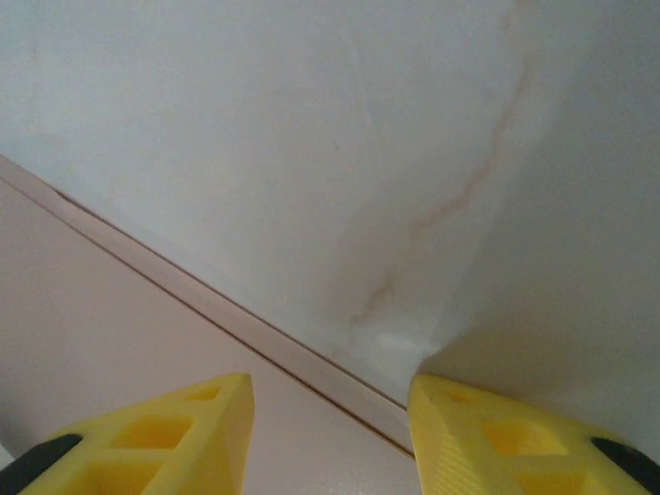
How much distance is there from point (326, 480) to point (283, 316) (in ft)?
0.182

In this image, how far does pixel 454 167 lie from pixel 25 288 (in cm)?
19.9

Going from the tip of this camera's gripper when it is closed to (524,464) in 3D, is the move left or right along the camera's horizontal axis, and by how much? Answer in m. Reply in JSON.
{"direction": "right", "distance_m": 0.027}

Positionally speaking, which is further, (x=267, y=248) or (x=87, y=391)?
(x=87, y=391)

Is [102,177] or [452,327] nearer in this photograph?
[452,327]

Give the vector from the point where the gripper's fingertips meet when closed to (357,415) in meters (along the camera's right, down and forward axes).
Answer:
(0.006, 0.008, 0.006)

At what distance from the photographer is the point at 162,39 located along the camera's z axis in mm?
82

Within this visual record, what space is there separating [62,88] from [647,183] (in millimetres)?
131

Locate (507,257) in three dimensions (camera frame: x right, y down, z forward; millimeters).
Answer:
(28, 2, 64)

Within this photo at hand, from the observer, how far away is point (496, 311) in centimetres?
6.8

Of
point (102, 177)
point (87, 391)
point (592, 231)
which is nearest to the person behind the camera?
point (592, 231)

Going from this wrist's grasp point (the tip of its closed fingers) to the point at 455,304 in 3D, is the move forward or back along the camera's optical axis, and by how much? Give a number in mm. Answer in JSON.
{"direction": "back", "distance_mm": 22}

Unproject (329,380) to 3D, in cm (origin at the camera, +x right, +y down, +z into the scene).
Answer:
(0.0, 3.2, 9.9)

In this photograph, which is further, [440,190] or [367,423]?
[367,423]

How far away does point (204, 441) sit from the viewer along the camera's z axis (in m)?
0.063

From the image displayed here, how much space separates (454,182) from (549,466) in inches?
1.71

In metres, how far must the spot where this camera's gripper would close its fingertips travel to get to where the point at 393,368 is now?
0.017

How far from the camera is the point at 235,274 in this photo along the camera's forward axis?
10.1cm

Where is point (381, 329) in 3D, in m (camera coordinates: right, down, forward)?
(0.011, 0.017, 0.083)

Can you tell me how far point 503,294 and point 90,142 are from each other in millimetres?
112

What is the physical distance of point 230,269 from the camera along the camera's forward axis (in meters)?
0.101

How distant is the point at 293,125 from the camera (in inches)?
2.91

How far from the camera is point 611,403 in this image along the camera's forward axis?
0.065 metres

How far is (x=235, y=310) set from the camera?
10.8cm

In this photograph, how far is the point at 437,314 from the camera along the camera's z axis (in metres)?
0.074

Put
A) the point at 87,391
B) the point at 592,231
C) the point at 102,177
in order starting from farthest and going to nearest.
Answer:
the point at 87,391
the point at 102,177
the point at 592,231

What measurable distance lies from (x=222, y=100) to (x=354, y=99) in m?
0.029
